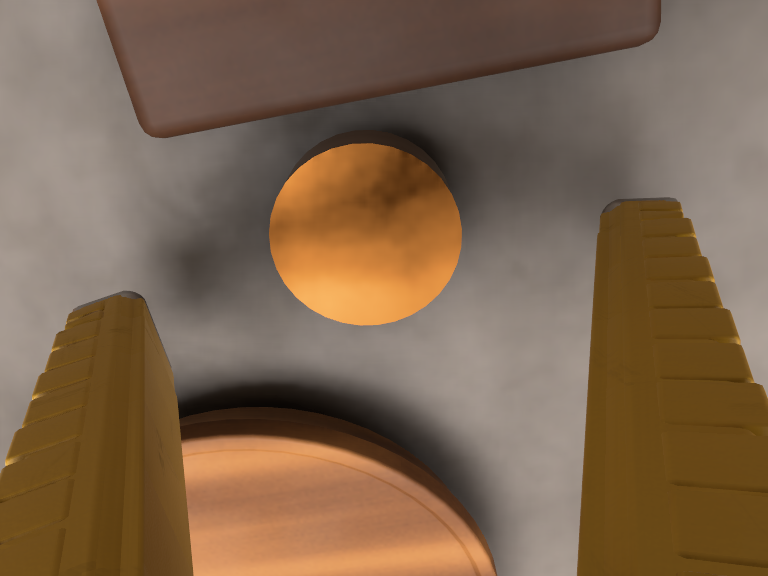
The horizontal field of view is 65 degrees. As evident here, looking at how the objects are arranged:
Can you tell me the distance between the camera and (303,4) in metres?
0.14

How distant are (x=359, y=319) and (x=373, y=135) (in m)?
0.05

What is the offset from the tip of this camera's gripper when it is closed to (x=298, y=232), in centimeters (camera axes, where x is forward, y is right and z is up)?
(0.1, -2.1, 1.7)

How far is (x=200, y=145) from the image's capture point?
0.18 metres

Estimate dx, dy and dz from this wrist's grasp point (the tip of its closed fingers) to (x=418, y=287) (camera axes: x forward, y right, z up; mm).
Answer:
(8, 12, 1)

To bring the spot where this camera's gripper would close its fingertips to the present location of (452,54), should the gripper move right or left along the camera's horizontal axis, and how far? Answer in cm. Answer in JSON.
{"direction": "right", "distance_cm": 1.9}

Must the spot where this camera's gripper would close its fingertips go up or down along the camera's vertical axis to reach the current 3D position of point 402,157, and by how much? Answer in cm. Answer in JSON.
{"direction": "up", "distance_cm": 3.6}

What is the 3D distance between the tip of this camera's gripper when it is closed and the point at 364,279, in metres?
0.008

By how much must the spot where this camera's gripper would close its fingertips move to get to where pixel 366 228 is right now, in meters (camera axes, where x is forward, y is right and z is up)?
(0.001, -0.002, 0.018)

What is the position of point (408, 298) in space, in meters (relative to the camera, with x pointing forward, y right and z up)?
(0.178, 0.007, -0.003)

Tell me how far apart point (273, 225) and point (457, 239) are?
5.1 cm

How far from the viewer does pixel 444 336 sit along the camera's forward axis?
8.12 inches

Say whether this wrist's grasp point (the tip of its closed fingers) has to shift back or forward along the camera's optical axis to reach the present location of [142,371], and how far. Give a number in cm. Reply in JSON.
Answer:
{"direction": "back", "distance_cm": 4.4}

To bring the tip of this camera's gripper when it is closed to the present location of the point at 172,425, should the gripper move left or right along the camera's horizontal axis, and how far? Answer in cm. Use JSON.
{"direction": "left", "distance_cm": 4.5}

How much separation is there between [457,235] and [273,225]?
0.05m

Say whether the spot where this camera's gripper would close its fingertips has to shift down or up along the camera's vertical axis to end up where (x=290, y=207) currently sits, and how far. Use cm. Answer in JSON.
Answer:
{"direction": "up", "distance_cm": 2.3}

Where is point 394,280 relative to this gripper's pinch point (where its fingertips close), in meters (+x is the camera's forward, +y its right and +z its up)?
(0.007, 0.005, 0.003)

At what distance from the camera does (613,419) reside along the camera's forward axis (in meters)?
0.08

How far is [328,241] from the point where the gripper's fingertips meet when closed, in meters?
0.02

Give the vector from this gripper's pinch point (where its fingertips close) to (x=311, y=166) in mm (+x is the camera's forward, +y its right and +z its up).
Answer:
(-7, -17, 33)
